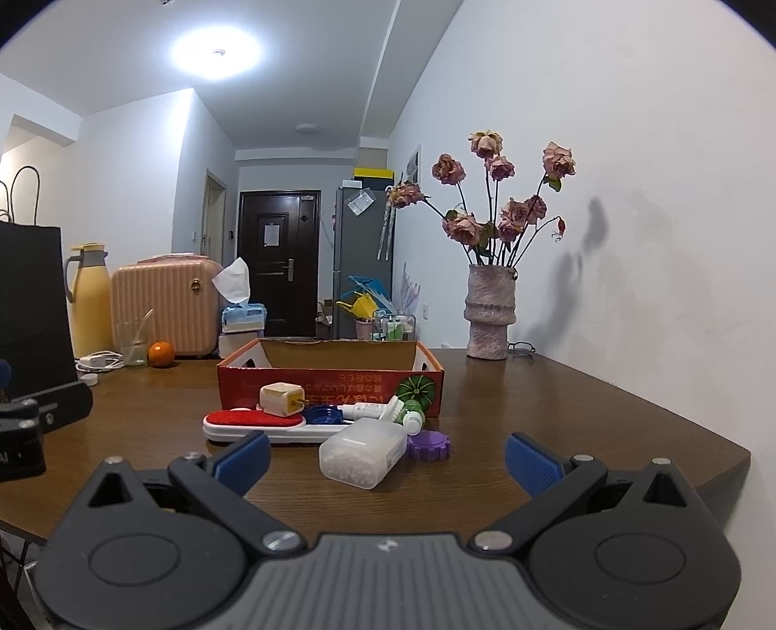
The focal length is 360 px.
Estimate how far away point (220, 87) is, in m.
2.354
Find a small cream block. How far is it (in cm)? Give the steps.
Position in the image: (279, 399)
Edge pixels: (259, 398), (304, 401)
Span in pixels = sqrt((304 - 259)^2 + (401 - 398)^2) = 45 px
Actual span ≈ 5.6 cm
Depth = focal length * actual span / span in pixels = 360 * 5.6 / 45 = 44.8 cm
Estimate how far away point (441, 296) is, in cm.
195.8
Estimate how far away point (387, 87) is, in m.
2.432
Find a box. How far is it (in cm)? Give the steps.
Position in the image: (335, 372)
Edge pixels: (217, 371), (443, 380)
Span in pixels = sqrt((443 - 217)^2 + (380 - 371)^2) = 226 px
Actual span ≈ 31.8 cm
Depth = focal length * actual span / span in pixels = 360 * 31.8 / 226 = 50.7 cm
